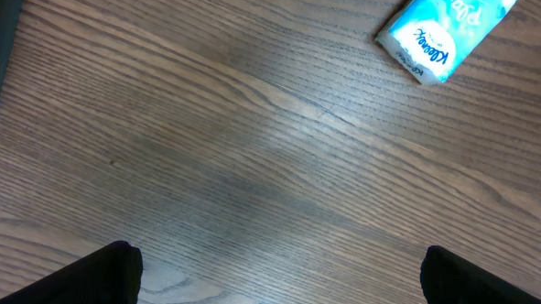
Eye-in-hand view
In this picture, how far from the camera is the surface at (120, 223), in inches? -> 8.9 inches
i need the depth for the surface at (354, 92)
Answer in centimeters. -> 21.7 centimeters
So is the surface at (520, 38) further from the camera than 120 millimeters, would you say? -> yep
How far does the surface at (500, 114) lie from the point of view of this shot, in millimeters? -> 223 millimeters
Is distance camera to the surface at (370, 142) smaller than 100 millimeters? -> nope
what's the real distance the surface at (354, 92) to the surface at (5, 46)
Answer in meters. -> 0.241 meters
